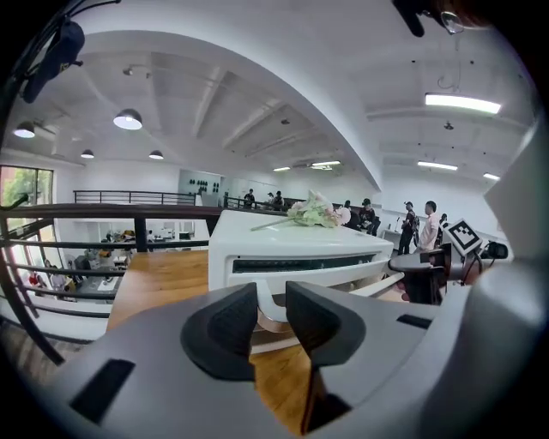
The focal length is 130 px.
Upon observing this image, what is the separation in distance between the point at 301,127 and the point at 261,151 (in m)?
2.086

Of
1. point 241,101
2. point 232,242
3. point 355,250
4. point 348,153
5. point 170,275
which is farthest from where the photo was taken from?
point 241,101

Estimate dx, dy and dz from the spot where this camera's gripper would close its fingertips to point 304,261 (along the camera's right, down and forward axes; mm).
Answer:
(37, 10, 78)

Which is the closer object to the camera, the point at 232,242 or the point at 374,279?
the point at 232,242

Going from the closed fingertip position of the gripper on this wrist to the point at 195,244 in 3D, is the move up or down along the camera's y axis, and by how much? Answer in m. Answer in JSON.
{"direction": "down", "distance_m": 0.103}

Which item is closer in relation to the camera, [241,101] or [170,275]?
[170,275]

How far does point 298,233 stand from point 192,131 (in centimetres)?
549.0

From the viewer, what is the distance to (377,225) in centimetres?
375.9

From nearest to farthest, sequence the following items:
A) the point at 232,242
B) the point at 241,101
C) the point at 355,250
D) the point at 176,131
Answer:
the point at 232,242 → the point at 355,250 → the point at 241,101 → the point at 176,131

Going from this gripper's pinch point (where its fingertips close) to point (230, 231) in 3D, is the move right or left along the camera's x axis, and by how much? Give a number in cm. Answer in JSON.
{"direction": "left", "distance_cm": 6.9}

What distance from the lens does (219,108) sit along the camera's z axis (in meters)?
2.705

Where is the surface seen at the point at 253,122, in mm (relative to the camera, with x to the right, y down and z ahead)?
(-596, -2840, 3206)

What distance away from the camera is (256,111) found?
289.4 cm

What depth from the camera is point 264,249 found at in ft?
0.506

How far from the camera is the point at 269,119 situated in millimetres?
3114

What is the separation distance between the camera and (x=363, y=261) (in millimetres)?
246

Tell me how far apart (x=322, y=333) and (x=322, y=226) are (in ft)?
0.898

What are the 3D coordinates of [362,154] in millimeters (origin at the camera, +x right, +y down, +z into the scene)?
(1646, -1218, 1990)

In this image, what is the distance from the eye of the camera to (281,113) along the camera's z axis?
2.789 meters

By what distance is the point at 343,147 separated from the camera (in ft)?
5.669

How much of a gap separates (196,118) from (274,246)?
15.641ft

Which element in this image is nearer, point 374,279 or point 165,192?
point 374,279

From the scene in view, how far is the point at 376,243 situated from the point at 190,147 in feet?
19.086

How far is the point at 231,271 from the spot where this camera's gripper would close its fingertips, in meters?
0.073

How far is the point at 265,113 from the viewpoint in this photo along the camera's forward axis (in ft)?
9.282

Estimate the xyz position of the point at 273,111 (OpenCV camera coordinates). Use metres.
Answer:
(-0.022, -2.780, 2.724)

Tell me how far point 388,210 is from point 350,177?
6.036 feet
